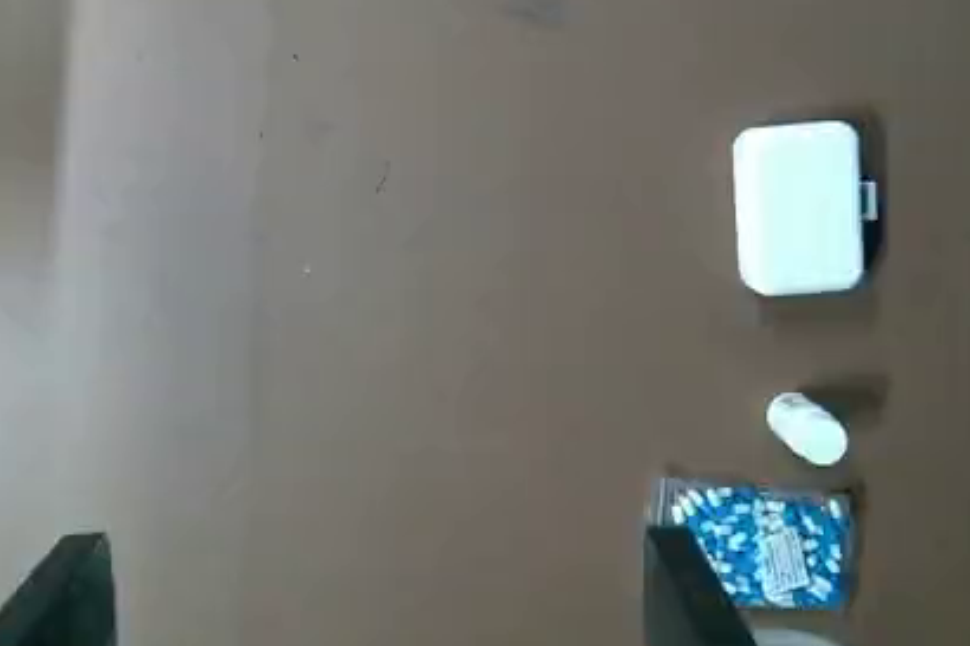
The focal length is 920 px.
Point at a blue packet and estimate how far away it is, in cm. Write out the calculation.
Pixel: (777, 545)
Edges: (747, 607), (757, 489)
Size in the image = √((757 - 747)² + (607 - 489)²) = 118 px
Actual size ≈ 8.2 cm
Depth = focal length · actual size / size in the image = 920 · 8.2 / 118 = 63.9 cm
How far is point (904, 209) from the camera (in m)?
0.613
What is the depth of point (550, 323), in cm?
61.8
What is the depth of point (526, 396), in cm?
62.3
